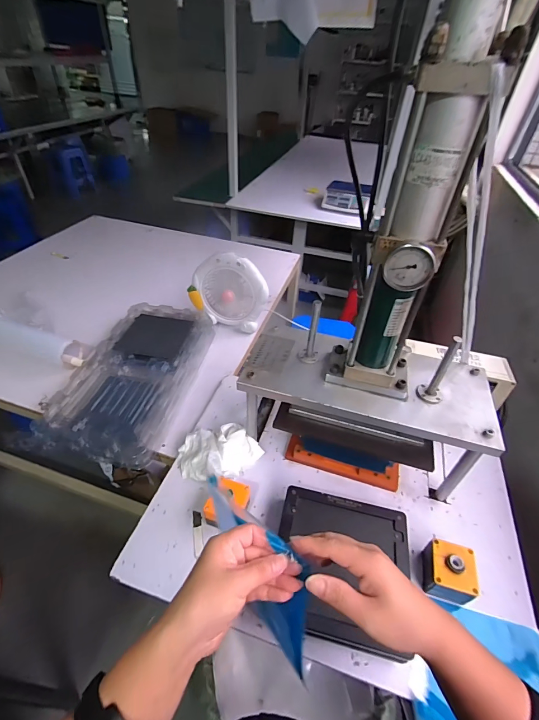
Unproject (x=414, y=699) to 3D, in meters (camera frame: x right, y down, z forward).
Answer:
(0.215, 0.501, 0.502)

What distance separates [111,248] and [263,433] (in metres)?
1.175

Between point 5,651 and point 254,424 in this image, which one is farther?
point 5,651

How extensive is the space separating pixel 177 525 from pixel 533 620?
25.97 inches

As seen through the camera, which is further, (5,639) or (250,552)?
(5,639)

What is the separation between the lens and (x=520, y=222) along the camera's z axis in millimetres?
1318

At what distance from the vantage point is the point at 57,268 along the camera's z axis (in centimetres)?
134.6

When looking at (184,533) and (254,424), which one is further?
(254,424)

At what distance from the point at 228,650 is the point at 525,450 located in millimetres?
895

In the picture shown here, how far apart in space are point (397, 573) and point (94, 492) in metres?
1.185

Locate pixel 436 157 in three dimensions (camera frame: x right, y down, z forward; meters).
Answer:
(0.202, -0.245, 0.409)

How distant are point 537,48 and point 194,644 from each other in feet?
7.314

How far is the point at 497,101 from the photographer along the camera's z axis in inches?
14.09

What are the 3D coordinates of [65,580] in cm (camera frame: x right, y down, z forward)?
(-65.0, 70.2, 107.8)

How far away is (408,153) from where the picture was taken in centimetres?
41.6

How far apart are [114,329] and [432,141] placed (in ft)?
3.032

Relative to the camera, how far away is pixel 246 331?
112.4cm

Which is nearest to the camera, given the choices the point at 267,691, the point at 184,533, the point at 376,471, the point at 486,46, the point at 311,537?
the point at 311,537

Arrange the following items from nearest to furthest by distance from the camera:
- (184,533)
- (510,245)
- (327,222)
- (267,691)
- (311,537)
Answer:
(311,537) → (184,533) → (267,691) → (510,245) → (327,222)

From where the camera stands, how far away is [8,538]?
1120 millimetres

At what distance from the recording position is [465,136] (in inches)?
15.53

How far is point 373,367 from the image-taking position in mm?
655

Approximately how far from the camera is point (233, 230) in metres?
2.111
